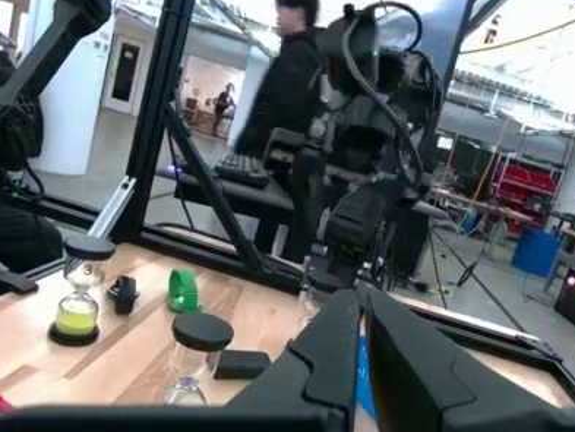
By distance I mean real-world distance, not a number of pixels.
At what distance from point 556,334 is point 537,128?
1853 millimetres

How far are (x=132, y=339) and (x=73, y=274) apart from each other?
3.84 inches

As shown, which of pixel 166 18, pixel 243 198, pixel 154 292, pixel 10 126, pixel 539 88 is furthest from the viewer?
pixel 539 88

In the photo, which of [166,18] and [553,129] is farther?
[553,129]

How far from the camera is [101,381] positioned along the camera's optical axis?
0.424m

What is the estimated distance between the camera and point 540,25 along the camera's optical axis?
153.80 inches

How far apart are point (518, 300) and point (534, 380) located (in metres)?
3.829

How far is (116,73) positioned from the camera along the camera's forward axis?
4191 mm

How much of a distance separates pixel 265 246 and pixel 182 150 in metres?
0.569

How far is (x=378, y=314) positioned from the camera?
90mm

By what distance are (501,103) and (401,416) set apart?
469.4cm

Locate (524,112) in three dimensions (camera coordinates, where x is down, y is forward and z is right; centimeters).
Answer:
(-94.4, 421.9, 215.9)

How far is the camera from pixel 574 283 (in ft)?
13.075

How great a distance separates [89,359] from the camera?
1.482 ft

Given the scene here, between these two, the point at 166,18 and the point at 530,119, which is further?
the point at 530,119

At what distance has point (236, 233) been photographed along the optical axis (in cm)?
78.9

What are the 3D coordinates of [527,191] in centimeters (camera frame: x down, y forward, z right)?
(-23.3, 432.8, 225.3)

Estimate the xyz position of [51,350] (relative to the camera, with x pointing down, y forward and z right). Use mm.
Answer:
(126, 452, -219)

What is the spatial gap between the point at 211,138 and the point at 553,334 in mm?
3327

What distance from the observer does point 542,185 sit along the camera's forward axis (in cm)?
430.8

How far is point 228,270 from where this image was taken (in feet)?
2.582

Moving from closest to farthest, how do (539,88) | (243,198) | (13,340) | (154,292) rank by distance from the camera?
(13,340)
(154,292)
(243,198)
(539,88)

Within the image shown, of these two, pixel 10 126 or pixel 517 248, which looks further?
pixel 517 248
